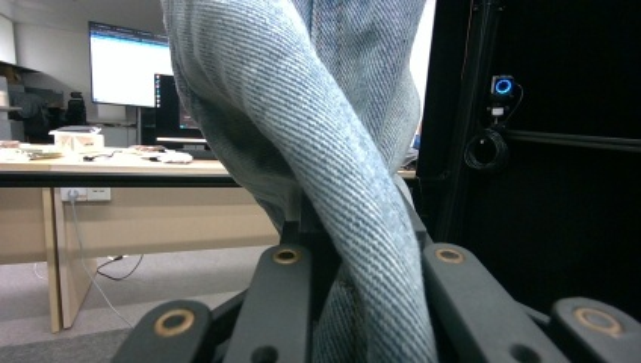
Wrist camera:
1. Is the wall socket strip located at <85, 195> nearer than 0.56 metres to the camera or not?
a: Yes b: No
b
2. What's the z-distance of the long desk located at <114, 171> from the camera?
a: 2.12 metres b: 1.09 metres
b
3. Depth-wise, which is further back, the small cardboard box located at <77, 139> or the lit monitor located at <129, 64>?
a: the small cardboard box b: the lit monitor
b
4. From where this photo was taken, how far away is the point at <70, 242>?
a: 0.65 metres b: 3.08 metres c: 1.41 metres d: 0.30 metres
c
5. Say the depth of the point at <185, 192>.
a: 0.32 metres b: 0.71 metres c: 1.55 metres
c
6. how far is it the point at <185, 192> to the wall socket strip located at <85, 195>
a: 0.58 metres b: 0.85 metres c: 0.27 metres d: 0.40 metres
d
